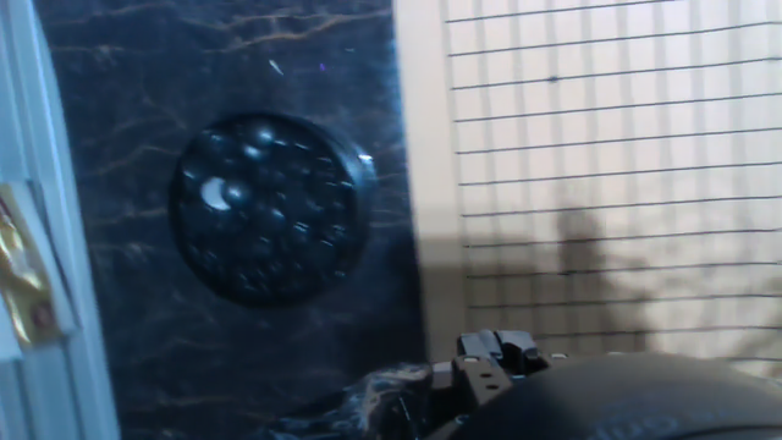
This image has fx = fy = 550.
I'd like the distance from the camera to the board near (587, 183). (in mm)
Roughly 390 millimetres from the viewpoint.

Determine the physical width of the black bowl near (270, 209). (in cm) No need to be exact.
My estimate is 13 centimetres.

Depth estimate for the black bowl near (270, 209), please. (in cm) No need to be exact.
Roughly 37 centimetres.

